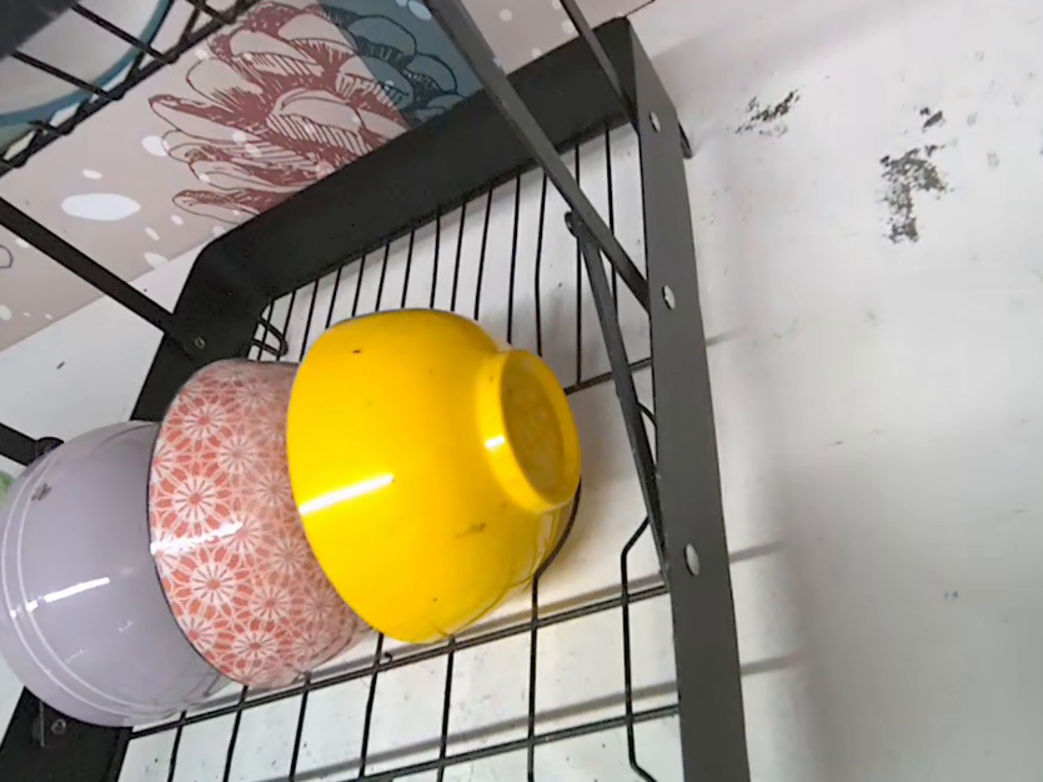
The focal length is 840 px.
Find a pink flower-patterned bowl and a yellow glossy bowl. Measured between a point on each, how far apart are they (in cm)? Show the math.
Pink flower-patterned bowl: at (252, 600), depth ≈ 27.1 cm
Yellow glossy bowl: at (436, 449), depth ≈ 25.2 cm
Difference across the image ≈ 7.9 cm
Depth difference = 27.1 - 25.2 = 1.9 cm
Distance = sqrt(difference across the image^2 + depth difference^2) = sqrt(7.9^2 + 1.9^2) = 8.1 cm
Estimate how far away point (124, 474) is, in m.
0.313
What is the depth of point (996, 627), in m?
0.238
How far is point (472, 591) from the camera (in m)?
0.265
